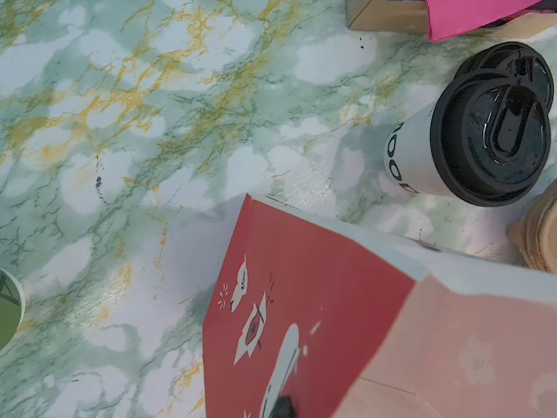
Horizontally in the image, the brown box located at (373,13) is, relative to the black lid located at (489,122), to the left.
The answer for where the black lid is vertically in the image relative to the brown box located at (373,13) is down.
